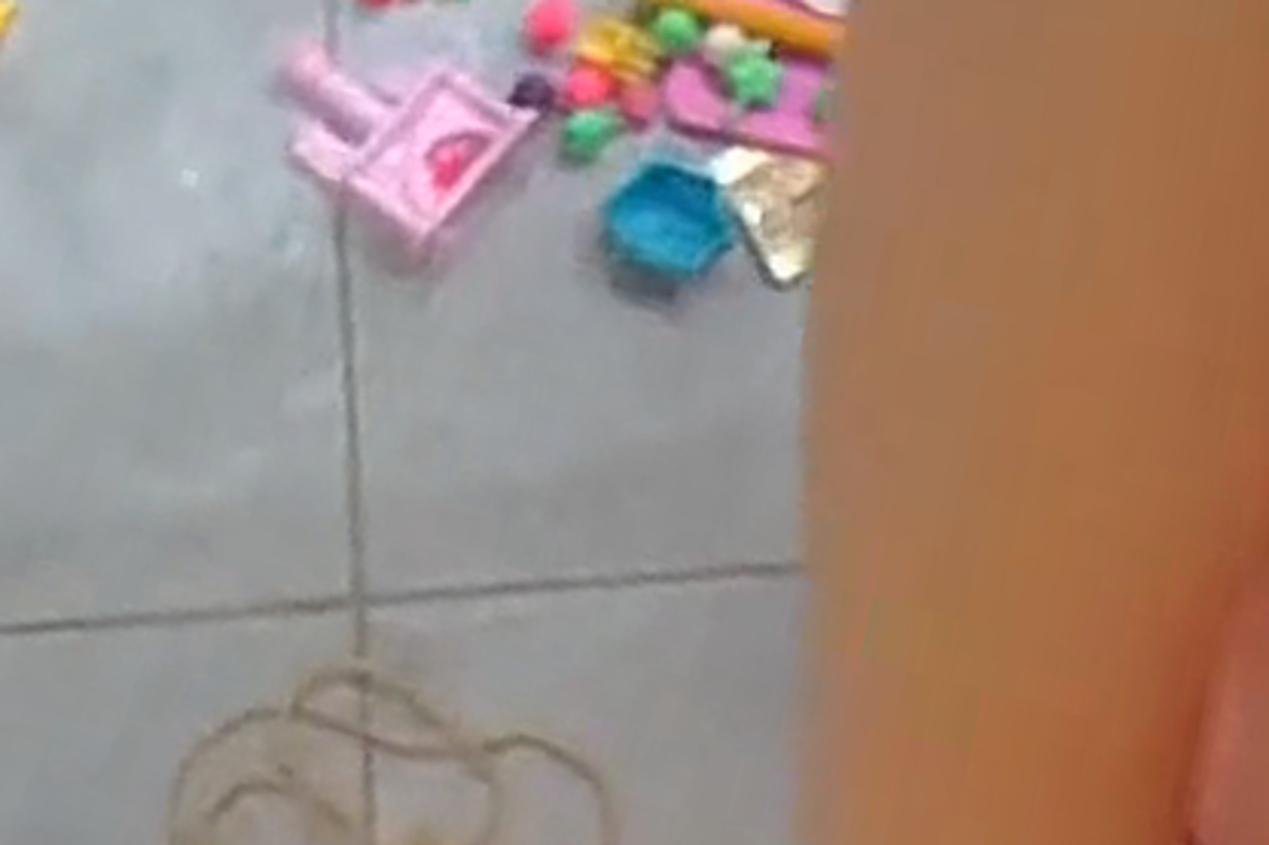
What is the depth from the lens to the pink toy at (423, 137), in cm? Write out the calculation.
Opposite edges: (291, 58), (482, 190)
Real size across the line of sight ≈ 5.3 cm
Apparent size = √((482 - 291)² + (190 - 58)²) = 232 px
Focal length ≈ 2310 px
Depth = focal length × real size / apparent size = 2310 × 5.3 / 232 = 52.8 cm
